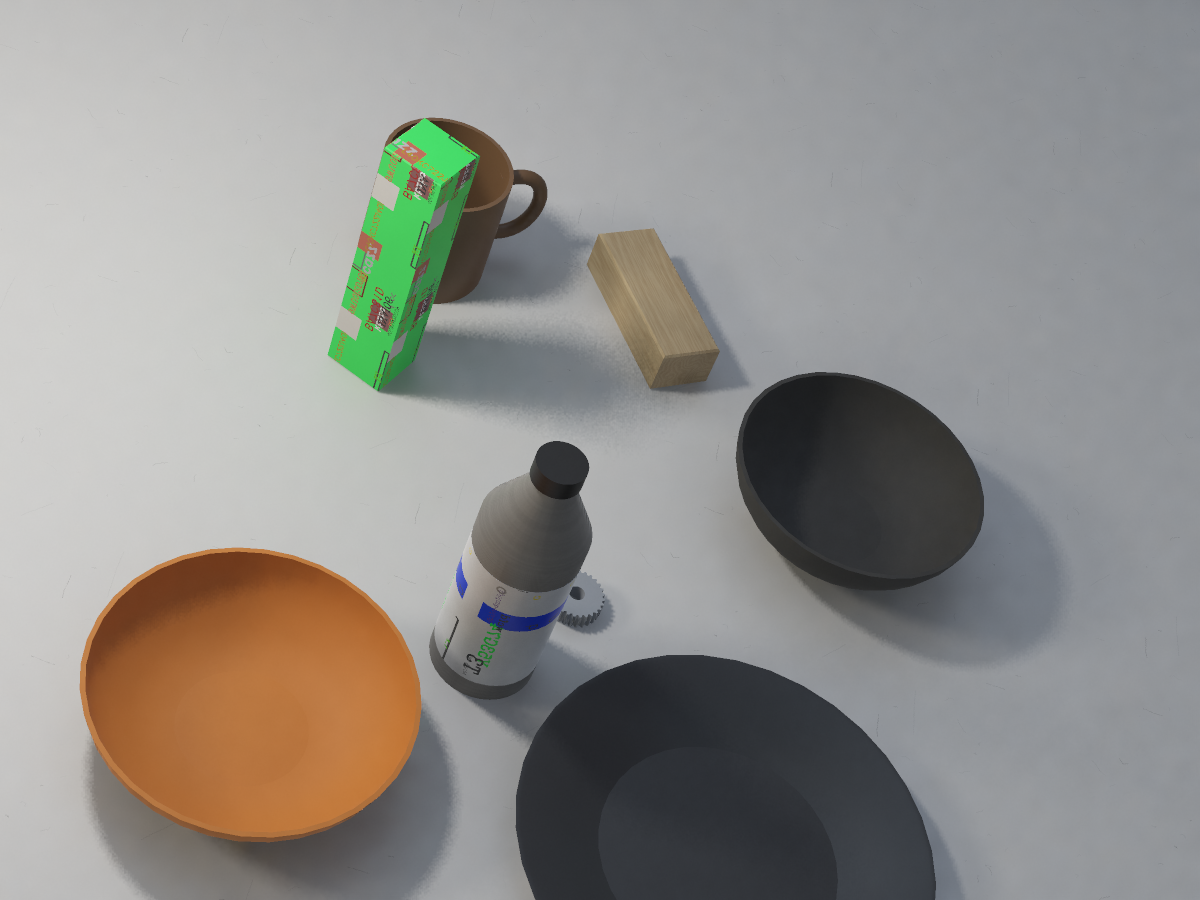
Next, the distance between the box near (x=402, y=252) and the bottle near (x=514, y=577).
Straight line: 0.24 m.
Next, the distance between the bowl near (x=857, y=482) and pixel (x=464, y=138).
Straight line: 0.35 m.
Next, the distance between pixel (x=11, y=574) and pixel (x=586, y=484).
Straight line: 0.37 m.
Next, the distance between pixel (x=1077, y=750) and pixel (x=219, y=553).
Straight line: 0.56 m.
Next, the distance between pixel (x=897, y=267) and pixel (x=809, y=154).
Straight line: 0.12 m.
Does pixel (x=897, y=267) appear closer to the camera than the bottle near (x=514, y=577) in this picture?
no
